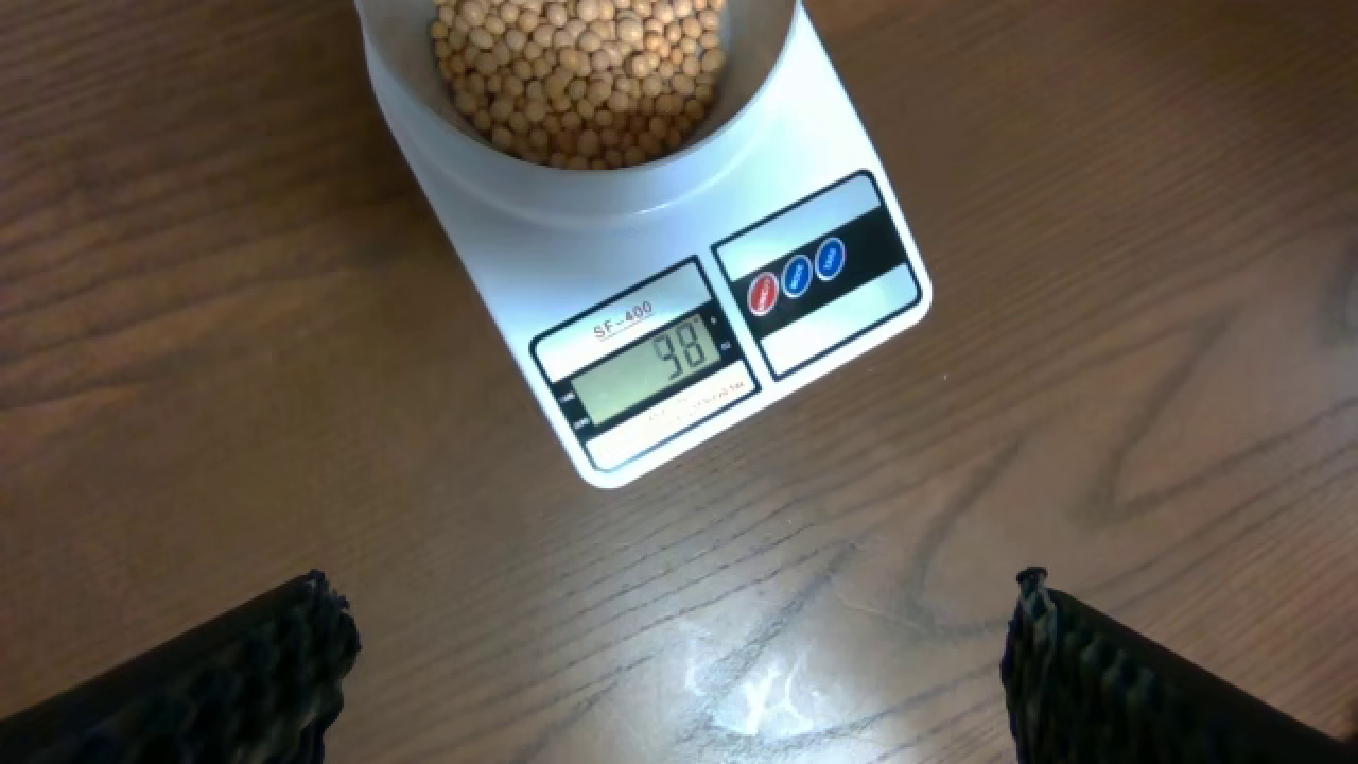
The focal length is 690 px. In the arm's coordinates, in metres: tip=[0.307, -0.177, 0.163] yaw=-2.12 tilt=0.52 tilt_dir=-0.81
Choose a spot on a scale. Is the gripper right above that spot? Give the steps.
Scale: pixel (694, 276)
Where the gripper would land: (617, 489)
Gap right in the picture ≈ 0.025 m
Gap up in the picture ≈ 0.078 m
Picture right, in the arm's axes = (cos(yaw), sin(yaw)) = (cos(-2.12), sin(-2.12)) = (-0.522, -0.853)
Picture up, in the arm's axes = (-sin(yaw), cos(yaw)) = (0.853, -0.522)
Move = gap right × picture right + gap up × picture up = 0.025 × (-0.522, -0.853) + 0.078 × (0.853, -0.522) = (0.053, -0.062) m
Goal = tip + move = (0.307, -0.177) + (0.053, -0.062) = (0.360, -0.239) m
Length of the move = √(0.053² + (-0.062)²) = 0.082 m
Lined up (within 0.02 m)? 0.082 ≥ 0.02, so no
